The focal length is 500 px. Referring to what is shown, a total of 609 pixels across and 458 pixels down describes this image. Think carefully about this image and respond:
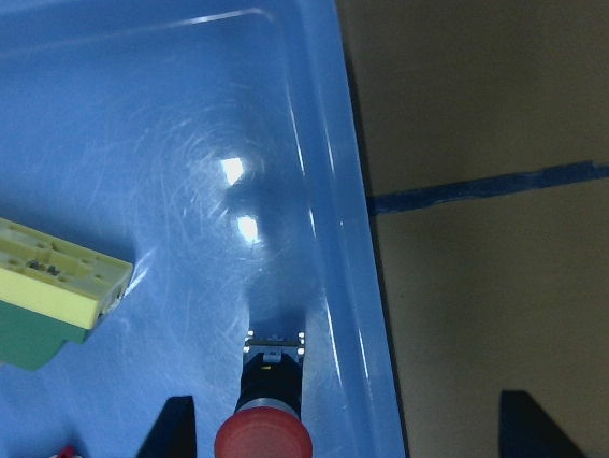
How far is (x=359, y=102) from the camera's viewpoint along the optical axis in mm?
236

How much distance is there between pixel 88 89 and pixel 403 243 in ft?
0.56

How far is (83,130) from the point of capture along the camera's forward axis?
0.782ft

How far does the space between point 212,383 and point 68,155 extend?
0.457ft

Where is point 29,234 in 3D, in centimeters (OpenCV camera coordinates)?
(-13.6, 0.3, 24.6)

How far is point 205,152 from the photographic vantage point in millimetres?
241

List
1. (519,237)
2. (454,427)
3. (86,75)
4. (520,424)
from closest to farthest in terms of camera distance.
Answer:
(520,424) < (86,75) < (519,237) < (454,427)

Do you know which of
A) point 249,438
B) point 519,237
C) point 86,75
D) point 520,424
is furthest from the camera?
point 519,237

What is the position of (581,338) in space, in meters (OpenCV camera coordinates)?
(0.149, 0.059, 0.267)

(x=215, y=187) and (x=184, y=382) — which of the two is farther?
(x=184, y=382)

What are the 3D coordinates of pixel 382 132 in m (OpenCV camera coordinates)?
(0.038, -0.046, 0.240)

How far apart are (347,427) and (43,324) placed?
0.17 meters

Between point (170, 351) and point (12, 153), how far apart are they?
126 millimetres

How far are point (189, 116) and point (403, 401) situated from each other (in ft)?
0.62

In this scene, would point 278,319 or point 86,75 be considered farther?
point 278,319

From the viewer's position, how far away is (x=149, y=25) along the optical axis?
0.23 meters

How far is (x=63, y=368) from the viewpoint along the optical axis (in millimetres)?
269

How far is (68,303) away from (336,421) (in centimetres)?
15.4

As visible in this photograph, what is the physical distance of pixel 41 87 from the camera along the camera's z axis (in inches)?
9.17

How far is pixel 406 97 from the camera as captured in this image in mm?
236

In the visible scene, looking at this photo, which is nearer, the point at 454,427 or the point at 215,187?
the point at 215,187

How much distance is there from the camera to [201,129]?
0.24 metres

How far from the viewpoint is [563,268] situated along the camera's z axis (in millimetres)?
258
